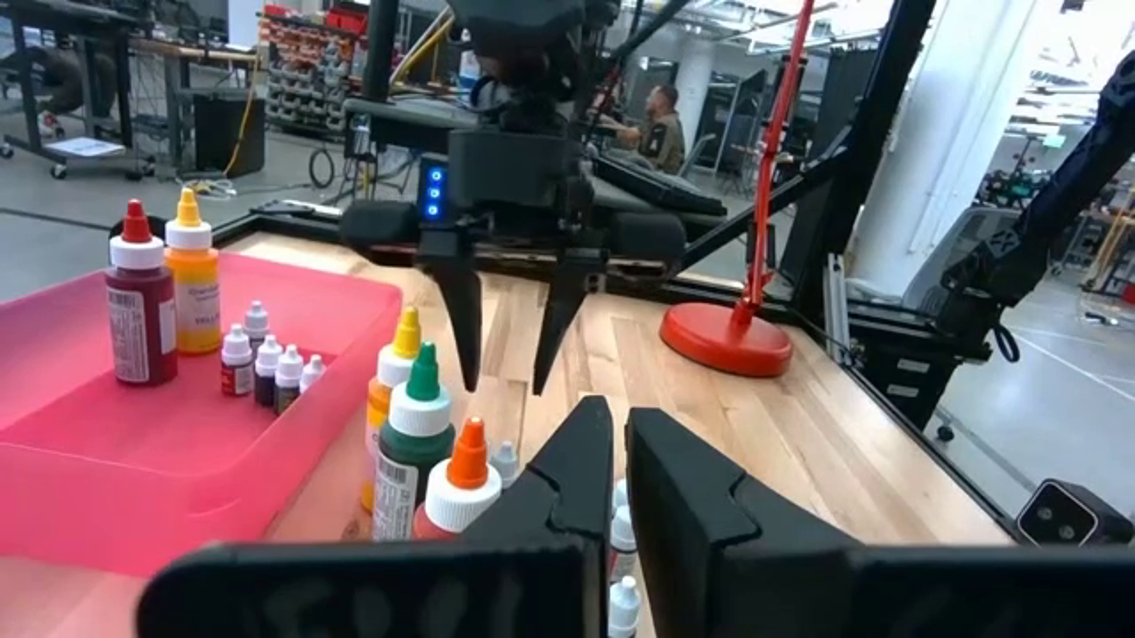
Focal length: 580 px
**Question:** If the two objects were slid sideways until they lined up along the camera's line of sight, which would block the other from view, the small bottle at [463, 490] or the red bottle at [139, 280]?
**Answer:** The small bottle

**Question:** When painting this scene from back to front, would the small bottle at [463, 490] be painted before the yellow bottle at [190, 254]?
**Answer:** No

**Question:** If the robot finishes with the small bottle at [463, 490] and moves on to the red bottle at [139, 280], is its sideways motion in the image to the right or left?
**Answer:** Left

**Question:** If someone looked at this image through the back of the sheet, on which side of the small bottle at [463, 490] would they see the red bottle at [139, 280], right or left?
**Answer:** Right

**Question:** If the camera turned toward the yellow bottle at [190, 254] and badly overshot, from which edge of the view would the yellow bottle at [190, 254] leave, left or right?
**Answer:** Right

**Question:** If one sentence says the yellow bottle at [190, 254] is not left of centre and another says the yellow bottle at [190, 254] is not right of centre, which sentence is correct, the first or the second?
**Answer:** The second

